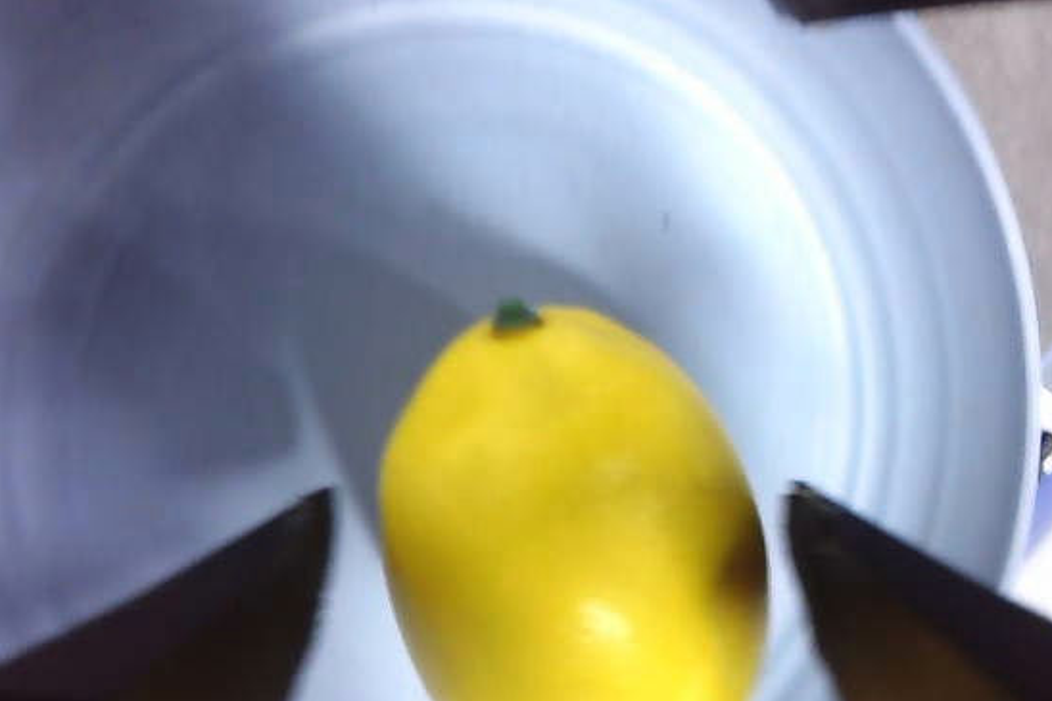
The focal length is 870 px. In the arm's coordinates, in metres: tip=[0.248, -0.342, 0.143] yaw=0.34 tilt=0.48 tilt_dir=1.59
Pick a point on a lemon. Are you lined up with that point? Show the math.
Lemon: at (580, 548)
Where the gripper would land: (562, 513)
Offset right in the picture: about -0.001 m
Offset up in the picture: about -0.003 m
Picture right, in the arm's axes = (cos(yaw), sin(yaw)) = (cos(0.34), sin(0.34)) = (0.943, 0.333)
Picture up, in the arm's axes = (-sin(yaw), cos(yaw)) = (-0.333, 0.943)
Move = offset right * picture right + offset up * picture up = -0.001 * (0.943, 0.333) + (-0.003) * (-0.333, 0.943) = (0.000, -0.003) m
Target = tip + move = (0.248, -0.342) + (0.000, -0.003) = (0.248, -0.345) m
Distance to move = sqrt(0.000^2 + (-0.003)^2) = 0.003 m
Lined up (within 0.02 m)? 0.003 < 0.02, so yes
